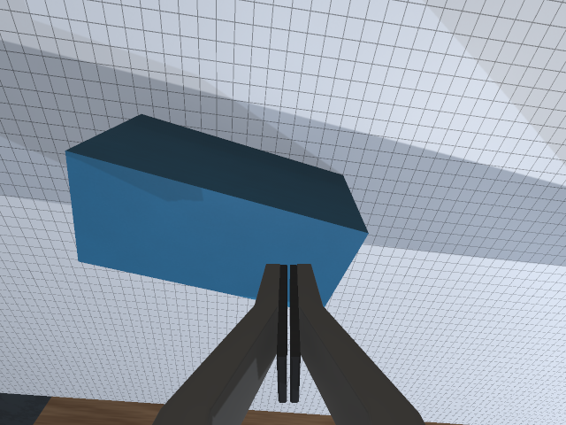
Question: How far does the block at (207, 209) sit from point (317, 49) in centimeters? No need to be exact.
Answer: A straight line from point (317, 49) to the block at (207, 209) would be 9 cm long.

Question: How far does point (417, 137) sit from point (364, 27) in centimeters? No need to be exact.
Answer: A straight line from point (364, 27) to point (417, 137) would be 6 cm long.

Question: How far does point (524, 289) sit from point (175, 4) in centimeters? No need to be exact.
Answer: A straight line from point (175, 4) to point (524, 289) would be 31 cm long.

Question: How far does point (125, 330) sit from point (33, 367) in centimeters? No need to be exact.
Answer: A straight line from point (33, 367) to point (125, 330) would be 13 cm long.

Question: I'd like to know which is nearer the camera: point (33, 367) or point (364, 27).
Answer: Weighing point (33, 367) against point (364, 27) for camera distance, the nearer is point (364, 27).

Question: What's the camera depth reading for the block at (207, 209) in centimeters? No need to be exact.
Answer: The camera sees the block at (207, 209) at a depth of 11 cm.

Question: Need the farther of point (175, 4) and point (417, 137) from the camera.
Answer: For point (175, 4) versus point (417, 137), the deeper object is point (417, 137).

